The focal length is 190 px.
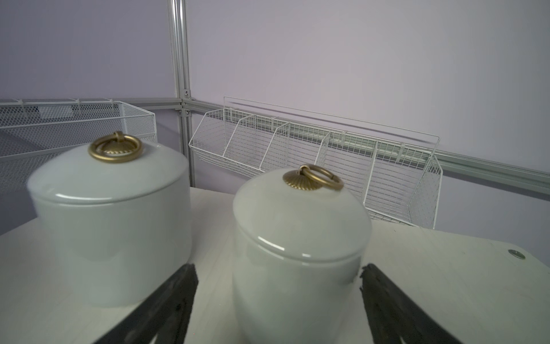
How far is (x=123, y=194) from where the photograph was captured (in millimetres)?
92

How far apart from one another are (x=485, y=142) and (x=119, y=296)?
1.787 feet

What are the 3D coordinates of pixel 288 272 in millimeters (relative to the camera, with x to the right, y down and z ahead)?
(5, 41, 80)

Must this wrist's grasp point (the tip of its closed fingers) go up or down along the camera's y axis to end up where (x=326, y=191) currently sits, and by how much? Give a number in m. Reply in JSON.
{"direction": "up", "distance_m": 0.039}

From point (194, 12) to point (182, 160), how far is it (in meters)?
0.624

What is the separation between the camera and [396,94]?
0.397 metres

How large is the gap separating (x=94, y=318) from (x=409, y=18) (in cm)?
54.8

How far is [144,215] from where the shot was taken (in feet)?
0.336

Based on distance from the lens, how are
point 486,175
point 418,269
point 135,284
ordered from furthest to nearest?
point 486,175, point 418,269, point 135,284

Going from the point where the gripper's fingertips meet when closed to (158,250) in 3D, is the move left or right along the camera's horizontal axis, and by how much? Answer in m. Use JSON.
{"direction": "left", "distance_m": 0.072}

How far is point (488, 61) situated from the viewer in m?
0.325

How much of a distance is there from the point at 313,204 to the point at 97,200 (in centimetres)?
9.9

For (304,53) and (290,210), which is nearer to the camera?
(290,210)

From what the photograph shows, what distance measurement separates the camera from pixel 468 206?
1.311 ft

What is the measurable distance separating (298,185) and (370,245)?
0.144 m

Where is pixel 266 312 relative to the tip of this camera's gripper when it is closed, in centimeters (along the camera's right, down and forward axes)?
(-0.5, 1.6, 0.0)

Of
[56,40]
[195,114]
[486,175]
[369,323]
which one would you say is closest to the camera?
[369,323]

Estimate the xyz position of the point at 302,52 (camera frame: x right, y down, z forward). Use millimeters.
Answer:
(62, -254, 458)

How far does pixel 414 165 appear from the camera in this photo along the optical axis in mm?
406

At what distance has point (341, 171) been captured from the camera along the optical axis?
492 millimetres

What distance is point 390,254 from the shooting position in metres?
0.190

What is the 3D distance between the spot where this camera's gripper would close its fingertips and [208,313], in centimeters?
6.5

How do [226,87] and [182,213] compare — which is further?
[226,87]

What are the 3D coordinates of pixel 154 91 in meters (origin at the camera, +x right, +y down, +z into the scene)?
(-0.377, -0.221, 0.597)

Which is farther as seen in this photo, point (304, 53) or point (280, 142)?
point (280, 142)

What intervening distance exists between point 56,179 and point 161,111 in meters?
0.626

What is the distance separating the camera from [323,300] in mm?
87
